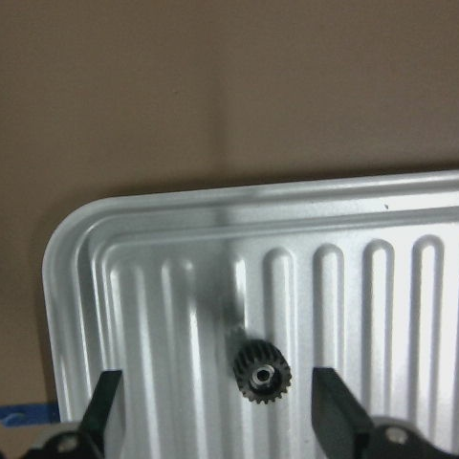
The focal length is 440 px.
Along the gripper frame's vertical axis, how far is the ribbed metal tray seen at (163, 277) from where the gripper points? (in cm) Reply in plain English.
In the wrist camera image, the vertical offset of the ribbed metal tray seen at (163, 277) from the gripper's pointing line is 3.7 centimeters up.
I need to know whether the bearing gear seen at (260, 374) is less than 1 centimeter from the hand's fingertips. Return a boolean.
false
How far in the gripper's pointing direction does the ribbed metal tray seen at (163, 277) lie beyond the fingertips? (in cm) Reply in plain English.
For the fingertips to be even with the ribbed metal tray seen at (163, 277), the arm must advance 1.9 centimeters.
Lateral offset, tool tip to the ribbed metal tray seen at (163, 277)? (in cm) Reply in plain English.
For the fingers to line up with the ribbed metal tray seen at (163, 277), the hand should shift 2.0 centimeters to the left.
